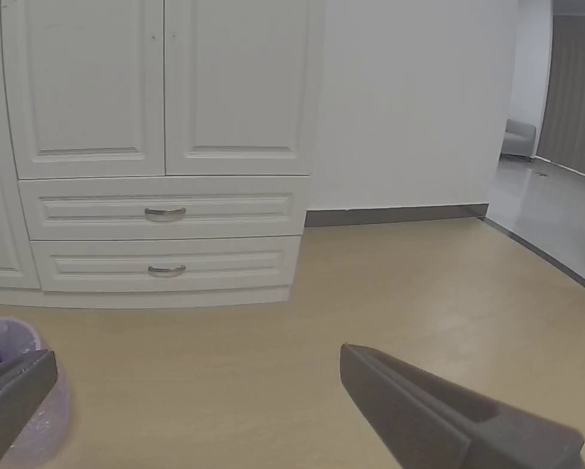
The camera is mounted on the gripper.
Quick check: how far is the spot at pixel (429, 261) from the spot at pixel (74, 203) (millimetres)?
Approximately 1480 mm.
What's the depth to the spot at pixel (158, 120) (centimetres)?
Approximately 64.4 cm.
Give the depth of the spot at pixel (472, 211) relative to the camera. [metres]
Approximately 2.099 m.
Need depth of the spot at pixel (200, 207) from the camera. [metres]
Approximately 0.786 m.
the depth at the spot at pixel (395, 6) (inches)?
Approximately 48.6 in.
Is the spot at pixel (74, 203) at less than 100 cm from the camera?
Yes.
